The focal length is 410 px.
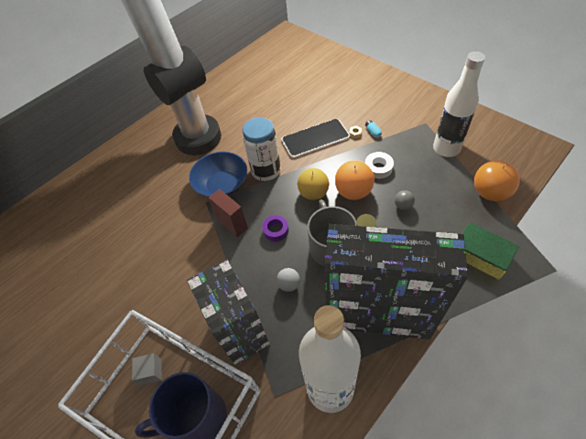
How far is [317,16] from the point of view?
2386 mm

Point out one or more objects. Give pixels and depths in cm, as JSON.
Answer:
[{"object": "bowl", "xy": [218, 173], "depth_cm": 93.4}, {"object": "mug", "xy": [184, 410], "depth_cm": 65.7}, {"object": "sponge", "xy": [488, 251], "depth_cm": 73.2}, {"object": "ball", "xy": [287, 280], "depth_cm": 72.9}]

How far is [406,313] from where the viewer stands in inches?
24.13

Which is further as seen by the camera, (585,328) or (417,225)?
(585,328)

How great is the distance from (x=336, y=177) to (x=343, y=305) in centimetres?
30.2

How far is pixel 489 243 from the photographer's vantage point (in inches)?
29.12

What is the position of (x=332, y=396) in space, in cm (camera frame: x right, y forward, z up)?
(5.2, 53.8, -23.2)

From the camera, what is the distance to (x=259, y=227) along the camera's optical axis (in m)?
0.847

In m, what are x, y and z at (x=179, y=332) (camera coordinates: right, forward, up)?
(-0.204, 0.735, -0.202)

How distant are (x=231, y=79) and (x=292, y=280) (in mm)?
661

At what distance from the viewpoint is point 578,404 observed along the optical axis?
1.159m

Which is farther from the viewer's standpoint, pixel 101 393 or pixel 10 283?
pixel 10 283

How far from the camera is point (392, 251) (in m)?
0.523

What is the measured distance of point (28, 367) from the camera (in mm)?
721

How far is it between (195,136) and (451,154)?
581 mm

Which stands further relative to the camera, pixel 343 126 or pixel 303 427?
pixel 343 126

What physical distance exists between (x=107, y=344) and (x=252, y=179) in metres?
0.445

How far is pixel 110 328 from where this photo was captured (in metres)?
0.749
